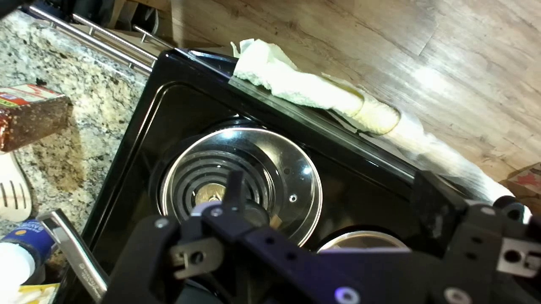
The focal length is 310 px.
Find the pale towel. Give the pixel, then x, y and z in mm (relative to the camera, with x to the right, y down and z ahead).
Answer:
(304, 88), at (48, -97, 466)

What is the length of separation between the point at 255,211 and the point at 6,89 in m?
0.333

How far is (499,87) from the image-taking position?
51.33 inches

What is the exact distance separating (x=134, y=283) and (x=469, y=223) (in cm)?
10.3

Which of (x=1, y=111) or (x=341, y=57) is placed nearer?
(x=1, y=111)

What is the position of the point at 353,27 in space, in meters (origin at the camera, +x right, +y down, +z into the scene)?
(0.316, -0.491, 1.208)

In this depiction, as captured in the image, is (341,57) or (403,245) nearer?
(403,245)

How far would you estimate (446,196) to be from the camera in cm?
13.0

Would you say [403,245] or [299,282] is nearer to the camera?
[299,282]

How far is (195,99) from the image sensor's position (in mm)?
391

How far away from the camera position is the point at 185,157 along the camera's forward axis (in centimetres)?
39.7

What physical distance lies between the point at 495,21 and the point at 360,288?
5.056 feet

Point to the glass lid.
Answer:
[275, 164]

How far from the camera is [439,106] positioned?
1324 millimetres

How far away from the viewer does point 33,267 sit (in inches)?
17.28

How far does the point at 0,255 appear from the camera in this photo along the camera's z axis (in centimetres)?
41.6

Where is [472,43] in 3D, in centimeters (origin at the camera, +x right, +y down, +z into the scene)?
(80.7, -44.0, 124.7)

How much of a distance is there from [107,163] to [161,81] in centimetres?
17.8

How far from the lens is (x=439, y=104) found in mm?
1320
